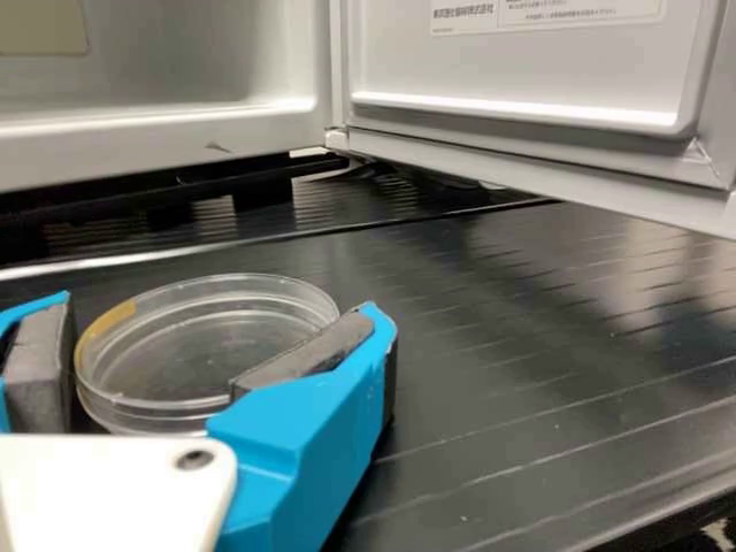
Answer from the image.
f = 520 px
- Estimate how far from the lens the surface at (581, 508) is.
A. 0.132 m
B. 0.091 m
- A. 0.132 m
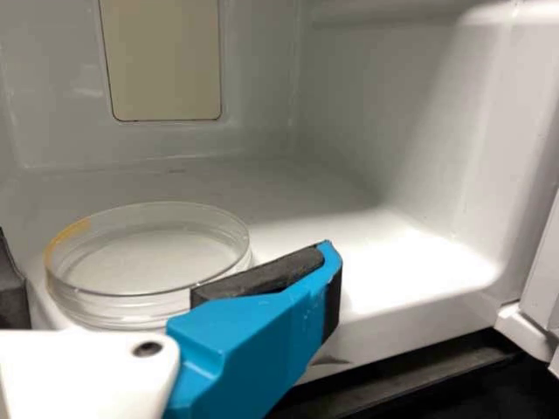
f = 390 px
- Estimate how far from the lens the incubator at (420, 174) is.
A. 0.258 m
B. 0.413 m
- A. 0.258 m
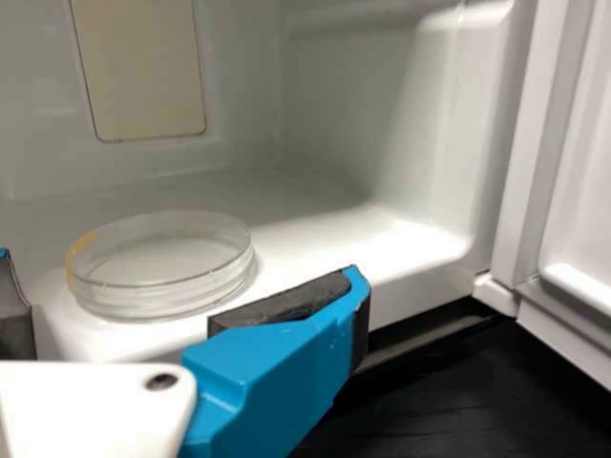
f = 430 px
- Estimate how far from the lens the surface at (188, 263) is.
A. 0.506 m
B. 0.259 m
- B. 0.259 m
